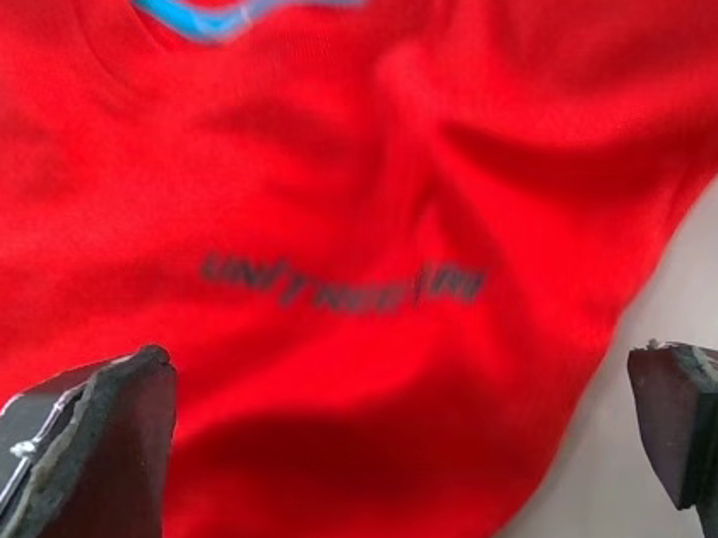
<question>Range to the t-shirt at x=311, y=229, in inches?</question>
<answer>About 5.8 inches</answer>
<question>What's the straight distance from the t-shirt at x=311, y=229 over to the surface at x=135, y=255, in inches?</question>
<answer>About 1.6 inches</answer>
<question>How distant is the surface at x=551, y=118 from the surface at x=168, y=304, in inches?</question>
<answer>About 3.4 inches</answer>
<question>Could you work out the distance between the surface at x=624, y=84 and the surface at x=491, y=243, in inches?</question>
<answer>About 1.5 inches</answer>
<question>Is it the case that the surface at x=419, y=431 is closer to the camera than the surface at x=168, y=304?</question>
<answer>Yes</answer>
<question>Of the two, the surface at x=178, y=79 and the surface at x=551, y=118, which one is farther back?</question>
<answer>The surface at x=178, y=79</answer>
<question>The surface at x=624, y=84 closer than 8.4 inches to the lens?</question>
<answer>Yes</answer>
